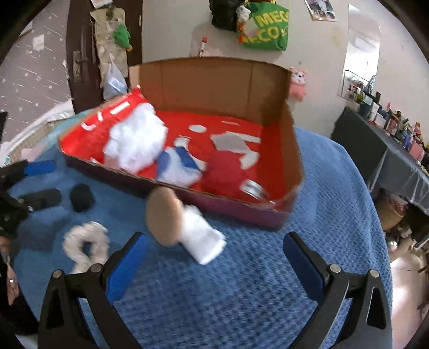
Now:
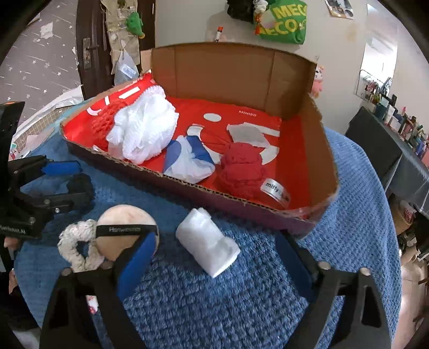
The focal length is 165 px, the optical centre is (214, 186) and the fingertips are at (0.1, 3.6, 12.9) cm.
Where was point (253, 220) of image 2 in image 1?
[236, 216]
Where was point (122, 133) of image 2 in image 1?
[118, 147]
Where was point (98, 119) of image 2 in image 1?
[93, 133]
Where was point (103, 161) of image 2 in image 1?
[102, 172]
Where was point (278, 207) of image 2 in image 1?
[255, 202]
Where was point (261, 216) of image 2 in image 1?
[242, 212]
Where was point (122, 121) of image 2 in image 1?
[117, 136]
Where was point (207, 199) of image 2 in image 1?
[195, 200]
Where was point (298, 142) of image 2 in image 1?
[277, 147]
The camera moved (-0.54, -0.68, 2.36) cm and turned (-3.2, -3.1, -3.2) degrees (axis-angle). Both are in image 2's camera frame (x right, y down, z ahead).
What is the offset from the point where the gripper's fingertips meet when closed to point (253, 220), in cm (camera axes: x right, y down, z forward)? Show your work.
In image 1: (236, 216)
Lens distortion: small
Without the rotation = (236, 216) rotated by (3.2, 3.1, 3.2) degrees = (243, 208)
Parallax in y = 208 - 220 = -12 px
Pixels from centre = 208 - 186 = 22 px
Depth = (focal length × move down - pixels from centre × move ahead) / parallax = (165 × (-0.68) - 22 × 2.36) / (-12) = (-112.2 - 51.92) / (-12) = -164.12 / (-12) = 13.7 cm
Right of the camera ≈ 3.4 cm
Down from the camera ≈ 2.9 cm
From the fingertips = (right, down, depth) - fingertips = (3.4, 2.9, 13.7) - (0.1, 3.6, 12.9) = (3.3, -0.7, 0.8) cm
If I closed now, would that point be between the fingertips? maybe
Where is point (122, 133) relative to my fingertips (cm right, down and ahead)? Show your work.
In image 1: (118, 147)
Lens distortion: too large to triangulate
Estimated depth ≈ 14.8 cm
Right of the camera ≈ -9.8 cm
Down from the camera ≈ -5.6 cm
From the fingertips = (right, down, depth) - fingertips = (-9.8, -5.6, 14.8) - (0.1, 3.6, 12.9) = (-9.9, -9.2, 1.9) cm
If I closed now, would that point be between the fingertips? no
